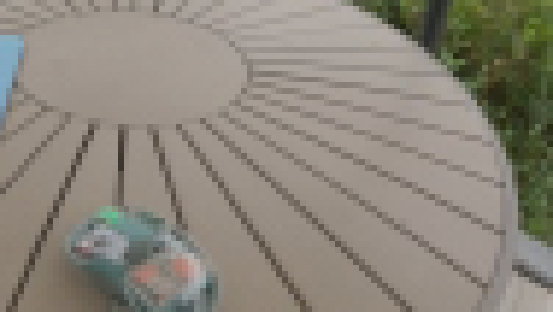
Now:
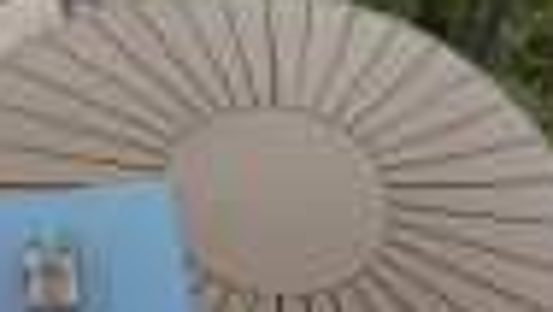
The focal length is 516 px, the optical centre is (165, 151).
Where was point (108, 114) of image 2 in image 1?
out of view
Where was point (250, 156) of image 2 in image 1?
[111, 34]
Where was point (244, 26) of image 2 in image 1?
out of view
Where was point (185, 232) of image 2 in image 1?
[22, 71]
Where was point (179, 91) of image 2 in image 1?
out of view
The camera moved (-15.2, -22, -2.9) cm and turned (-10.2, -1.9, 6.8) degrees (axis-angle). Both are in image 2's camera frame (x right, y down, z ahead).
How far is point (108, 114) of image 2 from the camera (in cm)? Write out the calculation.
Match in image 1: out of view, so can't triangulate
Depth by eye ≈ 59.4 cm
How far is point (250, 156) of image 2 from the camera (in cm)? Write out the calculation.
Match in image 1: (111, 34)
Lens distortion: small
With the camera's turn undone = (111, 34) rotated by (10.2, 1.9, -6.8) degrees = (106, -60)
Parallax in y = -60 − 156 = -216 px
Pixels from centre = -60 − 151 = -211 px
Depth = (focal length × move down − pixels from centre × move ahead) ÷ parallax = (516 × (-22) − (-211) × (-2.9)) ÷ (-216) = (-11352 − 611.9) ÷ (-216) = -11963.9 ÷ (-216) = 55.4 cm
